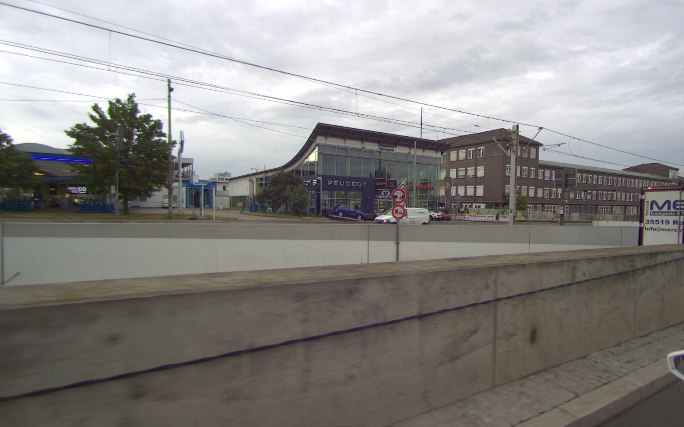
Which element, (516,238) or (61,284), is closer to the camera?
(61,284)

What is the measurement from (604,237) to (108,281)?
27.0 meters

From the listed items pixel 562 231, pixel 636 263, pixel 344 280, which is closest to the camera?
pixel 636 263

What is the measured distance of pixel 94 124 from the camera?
3104cm

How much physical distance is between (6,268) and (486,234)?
17249 mm

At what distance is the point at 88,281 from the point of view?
9104 mm

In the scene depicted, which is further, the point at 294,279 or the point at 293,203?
the point at 293,203

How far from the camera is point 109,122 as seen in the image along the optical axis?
29833 mm

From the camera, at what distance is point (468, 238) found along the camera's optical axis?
16404 millimetres

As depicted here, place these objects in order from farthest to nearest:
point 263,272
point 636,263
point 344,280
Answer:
point 344,280
point 263,272
point 636,263

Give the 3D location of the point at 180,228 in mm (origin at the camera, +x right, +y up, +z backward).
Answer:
(-4737, -345, -10144)

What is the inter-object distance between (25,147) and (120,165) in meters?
10.9

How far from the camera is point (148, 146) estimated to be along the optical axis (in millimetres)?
30955

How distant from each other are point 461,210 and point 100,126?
50.5 meters

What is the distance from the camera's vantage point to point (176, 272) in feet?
33.2

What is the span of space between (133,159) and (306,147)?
934 inches

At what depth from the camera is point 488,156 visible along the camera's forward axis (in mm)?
70495

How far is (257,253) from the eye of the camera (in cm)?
1132

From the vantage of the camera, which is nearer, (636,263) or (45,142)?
(636,263)

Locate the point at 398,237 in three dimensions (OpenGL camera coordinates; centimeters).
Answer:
(219, -85, -1416)

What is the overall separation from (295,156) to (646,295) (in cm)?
4965

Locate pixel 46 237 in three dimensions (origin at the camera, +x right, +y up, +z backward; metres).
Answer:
(-7.32, -0.50, -8.63)

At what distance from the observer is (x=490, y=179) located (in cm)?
7019
